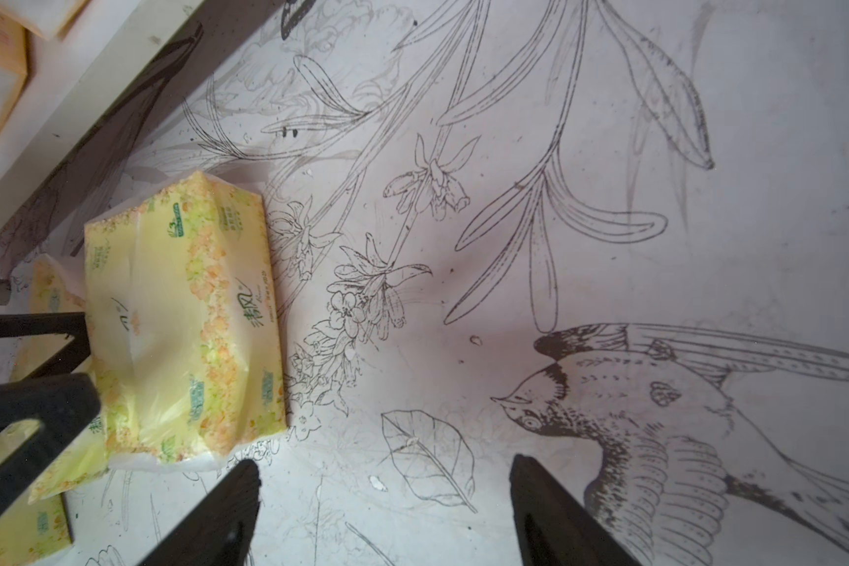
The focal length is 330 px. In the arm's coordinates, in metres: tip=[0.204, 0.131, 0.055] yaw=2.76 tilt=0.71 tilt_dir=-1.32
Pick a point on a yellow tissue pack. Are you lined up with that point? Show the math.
Yellow tissue pack: pixel (178, 267)
Going straight down, the gripper lands at: (439, 430)
Offset right in the image ≈ -0.113 m
Offset up in the image ≈ 0.064 m
Image right, in the arm's axes = (cos(yaw), sin(yaw)) = (cos(2.76), sin(2.76)) = (-0.928, 0.372)
Image up, in the arm's axes = (-sin(yaw), cos(yaw)) = (-0.372, -0.928)
Move = offset right × image right + offset up × image up = -0.113 × (-0.928, 0.372) + 0.064 × (-0.372, -0.928) = (0.081, -0.101) m
New position = tip + move = (0.204, 0.131) + (0.081, -0.101) = (0.285, 0.030) m
Length of the move = √(0.081² + (-0.101)²) = 0.129 m
Lined up (within 0.02 m)? 0.129 ≥ 0.02, so no
